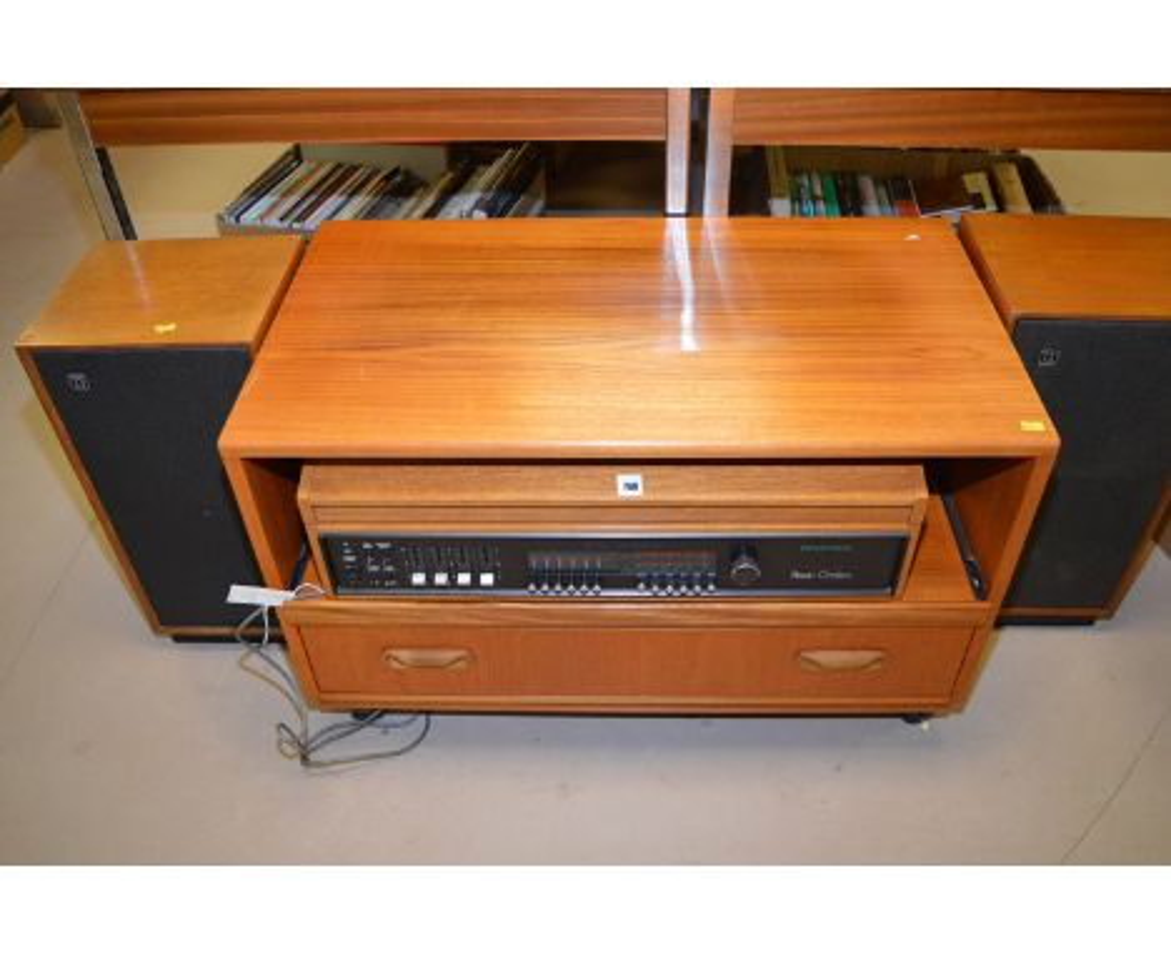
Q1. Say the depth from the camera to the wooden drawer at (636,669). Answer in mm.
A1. 1624

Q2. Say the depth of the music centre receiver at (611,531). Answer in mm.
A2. 1497

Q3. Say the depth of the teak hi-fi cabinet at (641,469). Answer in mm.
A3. 1496

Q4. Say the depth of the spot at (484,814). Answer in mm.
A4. 1666

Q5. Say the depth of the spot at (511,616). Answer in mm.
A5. 1568

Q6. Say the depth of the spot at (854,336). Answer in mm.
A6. 1520

